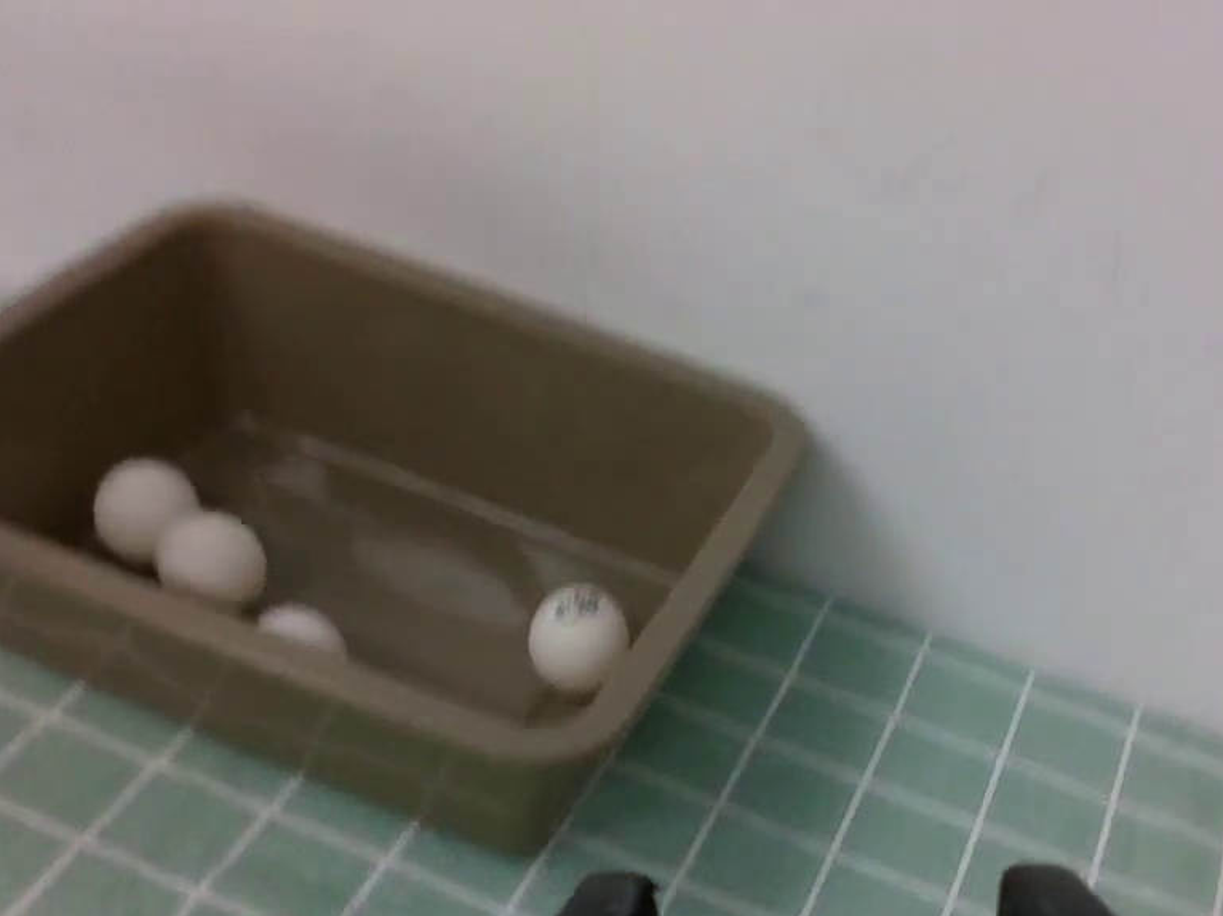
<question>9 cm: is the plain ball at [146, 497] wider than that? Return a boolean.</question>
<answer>False</answer>
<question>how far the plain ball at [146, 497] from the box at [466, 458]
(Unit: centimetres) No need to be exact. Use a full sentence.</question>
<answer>Measured point to point, the plain ball at [146, 497] and the box at [466, 458] are 13 cm apart.</answer>
